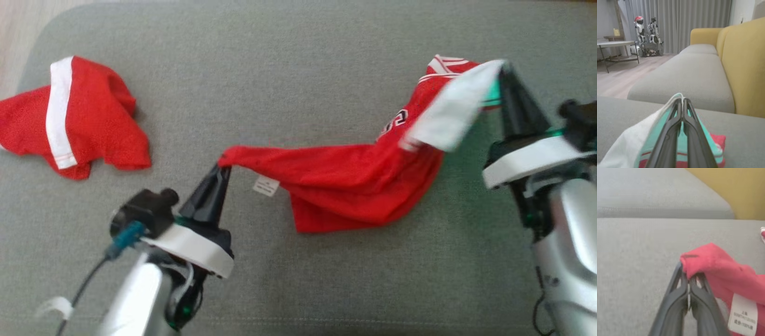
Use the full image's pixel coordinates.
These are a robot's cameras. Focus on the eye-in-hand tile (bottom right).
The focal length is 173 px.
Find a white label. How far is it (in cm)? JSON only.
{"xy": [742, 315], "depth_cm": 11.9}
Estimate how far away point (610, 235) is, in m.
0.310
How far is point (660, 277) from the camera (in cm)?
24.5
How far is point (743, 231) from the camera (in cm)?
42.1
